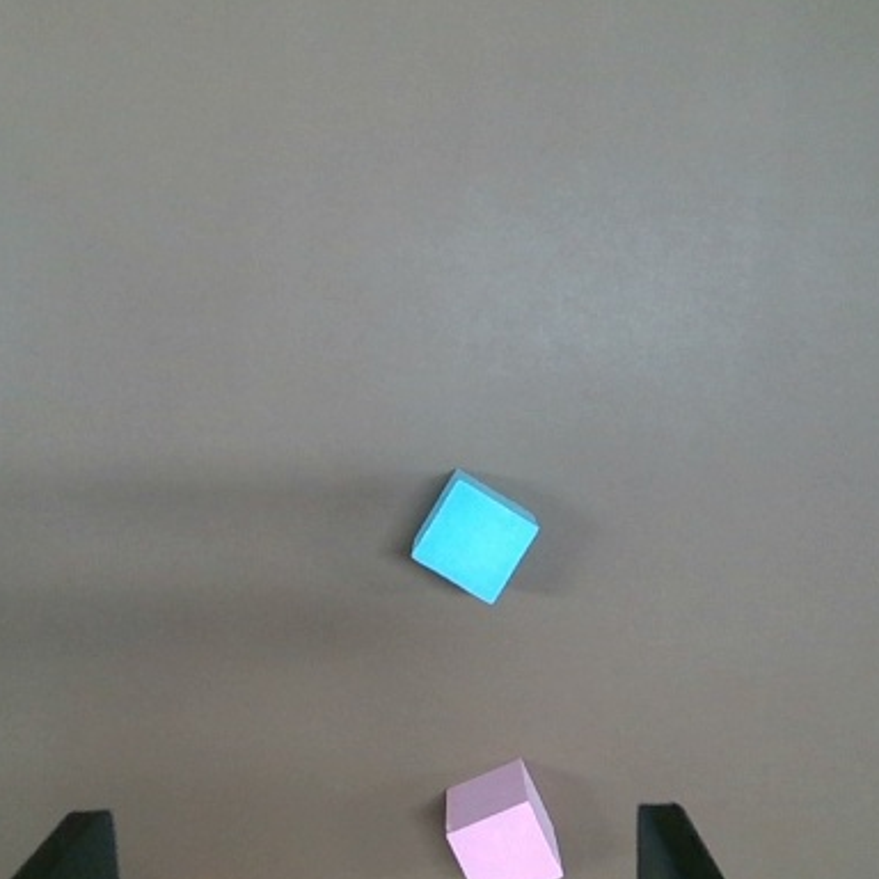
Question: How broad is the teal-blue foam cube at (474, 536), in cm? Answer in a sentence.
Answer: Width-wise, the teal-blue foam cube at (474, 536) comes in at 6.5 centimetres.

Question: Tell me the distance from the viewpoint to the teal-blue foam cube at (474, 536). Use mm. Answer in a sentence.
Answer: In camera coordinates, the teal-blue foam cube at (474, 536) has a depth of 557 millimetres.

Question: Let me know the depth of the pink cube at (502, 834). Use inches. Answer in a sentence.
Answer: The camera sees the pink cube at (502, 834) at a depth of 22.8 inches.

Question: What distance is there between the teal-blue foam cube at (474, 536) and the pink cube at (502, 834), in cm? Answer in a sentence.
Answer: A straight line from the teal-blue foam cube at (474, 536) to the pink cube at (502, 834) would be 19.8 centimetres long.

